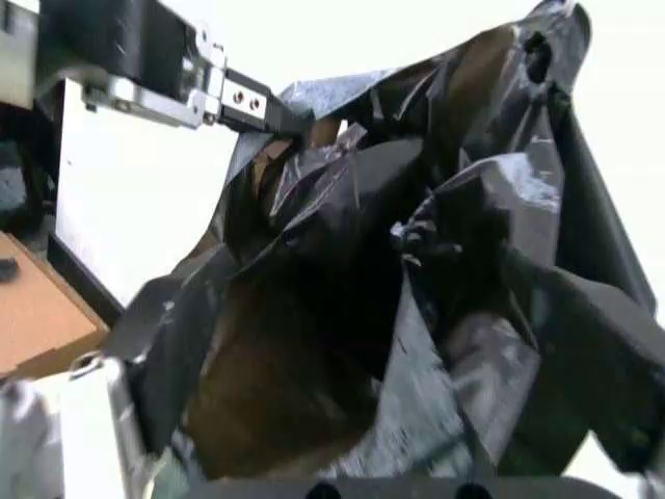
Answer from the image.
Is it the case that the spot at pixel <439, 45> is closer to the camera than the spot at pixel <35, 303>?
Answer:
Yes.
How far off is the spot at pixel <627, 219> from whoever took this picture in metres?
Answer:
0.308 metres.
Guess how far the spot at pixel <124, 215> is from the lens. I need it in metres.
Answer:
0.632 metres.
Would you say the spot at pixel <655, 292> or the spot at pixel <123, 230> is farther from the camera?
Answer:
The spot at pixel <123, 230>.
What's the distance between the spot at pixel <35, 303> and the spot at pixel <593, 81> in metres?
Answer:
0.825 metres.
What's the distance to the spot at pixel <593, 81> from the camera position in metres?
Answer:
0.307 metres.
